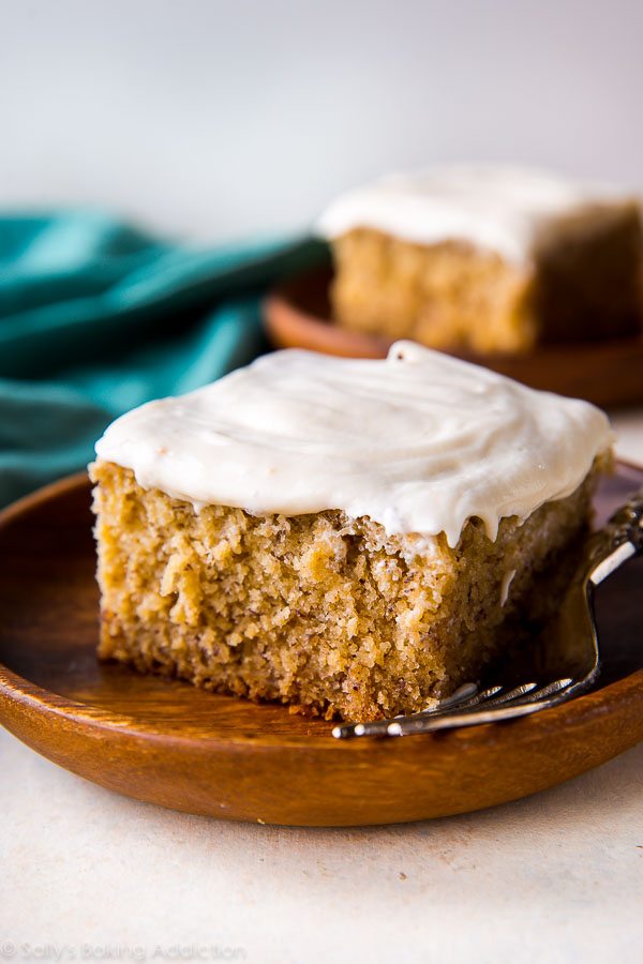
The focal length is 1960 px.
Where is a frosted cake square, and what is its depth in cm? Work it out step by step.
Location: (339, 527)
Edge pixels: (99, 570), (604, 467)
Size in the image = √((604 - 99)² + (570 - 467)²) = 515 px
Physical size ≈ 8.7 cm
Depth = focal length × physical size / size in the image = 1960 × 8.7 / 515 = 33.1 cm
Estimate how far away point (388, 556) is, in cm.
31.4
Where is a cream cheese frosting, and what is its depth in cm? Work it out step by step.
Location: (362, 440)
Edge pixels: (101, 440), (607, 445)
Size in the image = √((607 - 101)² + (445 - 440)²) = 506 px
Physical size ≈ 8.5 cm
Depth = focal length × physical size / size in the image = 1960 × 8.5 / 506 = 32.9 cm
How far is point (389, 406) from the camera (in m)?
0.341
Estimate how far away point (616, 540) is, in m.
0.355
